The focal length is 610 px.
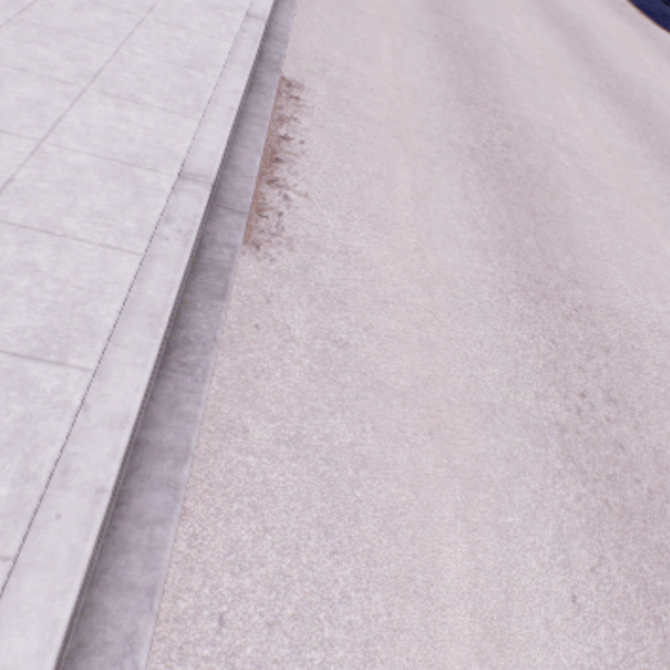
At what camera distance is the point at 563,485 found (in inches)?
186

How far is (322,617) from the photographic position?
346cm

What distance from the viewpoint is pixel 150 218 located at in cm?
508

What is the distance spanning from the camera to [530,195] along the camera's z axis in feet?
26.9

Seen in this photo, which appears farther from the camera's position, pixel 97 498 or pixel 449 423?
pixel 449 423

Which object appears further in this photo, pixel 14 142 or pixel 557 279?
pixel 557 279

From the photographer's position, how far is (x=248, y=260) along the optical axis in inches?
217

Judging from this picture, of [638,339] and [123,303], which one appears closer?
[123,303]

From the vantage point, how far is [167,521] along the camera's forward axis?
350cm

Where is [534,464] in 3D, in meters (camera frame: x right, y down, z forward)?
(1.53, 1.00, 4.78)

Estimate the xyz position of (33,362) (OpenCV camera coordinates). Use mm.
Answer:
(-1904, 170, 3740)

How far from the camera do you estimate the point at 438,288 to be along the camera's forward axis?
239 inches

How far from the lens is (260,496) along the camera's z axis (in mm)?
3869

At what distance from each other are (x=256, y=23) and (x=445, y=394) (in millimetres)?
6954

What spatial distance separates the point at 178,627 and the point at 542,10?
1884 cm

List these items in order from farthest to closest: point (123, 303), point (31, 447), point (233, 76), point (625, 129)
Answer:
point (625, 129) > point (233, 76) > point (123, 303) > point (31, 447)

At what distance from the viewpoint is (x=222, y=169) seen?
6324 mm

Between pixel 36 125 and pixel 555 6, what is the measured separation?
17.5 m

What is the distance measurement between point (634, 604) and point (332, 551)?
2.10 metres

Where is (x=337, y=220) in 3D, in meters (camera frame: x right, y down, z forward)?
(0.02, -1.22, 6.41)

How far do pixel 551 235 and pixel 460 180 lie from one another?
53.1 inches

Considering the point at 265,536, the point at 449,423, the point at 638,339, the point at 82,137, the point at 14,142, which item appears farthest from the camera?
the point at 638,339

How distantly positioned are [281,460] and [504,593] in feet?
5.40
